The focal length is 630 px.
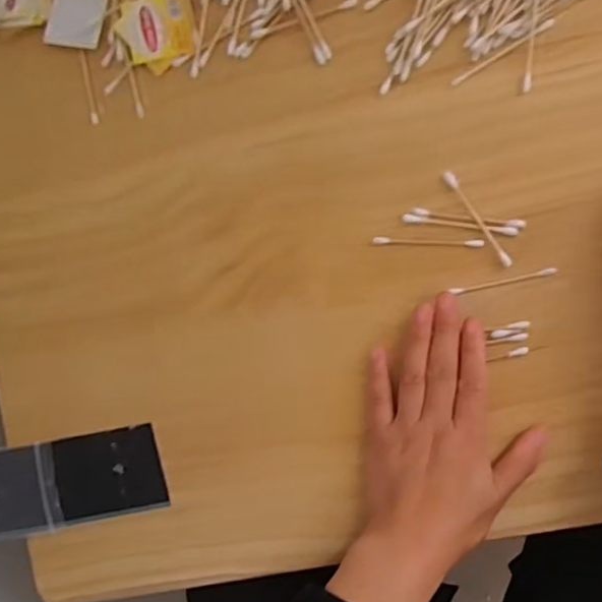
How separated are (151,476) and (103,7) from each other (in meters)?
0.32

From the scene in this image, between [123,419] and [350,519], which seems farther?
[123,419]

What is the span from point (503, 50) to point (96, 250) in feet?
0.97

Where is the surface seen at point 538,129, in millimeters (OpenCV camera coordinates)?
(150, -107, 398)

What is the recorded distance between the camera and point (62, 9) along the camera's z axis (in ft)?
1.58

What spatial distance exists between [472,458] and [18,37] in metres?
0.42

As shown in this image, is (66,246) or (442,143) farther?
(66,246)

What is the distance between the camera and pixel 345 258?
425mm

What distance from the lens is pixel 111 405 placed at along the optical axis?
0.46 metres

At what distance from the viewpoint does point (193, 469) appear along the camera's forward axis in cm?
44.2

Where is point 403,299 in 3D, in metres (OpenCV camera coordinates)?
(0.068, 0.000, 0.416)

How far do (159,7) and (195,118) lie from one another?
0.07 meters

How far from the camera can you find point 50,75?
48.2 cm

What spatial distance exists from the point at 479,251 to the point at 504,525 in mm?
181

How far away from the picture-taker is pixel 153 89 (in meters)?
0.47

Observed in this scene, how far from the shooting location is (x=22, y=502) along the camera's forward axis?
0.47m

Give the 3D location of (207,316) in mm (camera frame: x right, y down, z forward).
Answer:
(-61, 12, 442)

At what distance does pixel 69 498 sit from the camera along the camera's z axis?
0.47 meters

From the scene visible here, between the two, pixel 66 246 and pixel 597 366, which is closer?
pixel 597 366

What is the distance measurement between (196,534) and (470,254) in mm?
267

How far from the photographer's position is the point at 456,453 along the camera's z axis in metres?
0.37
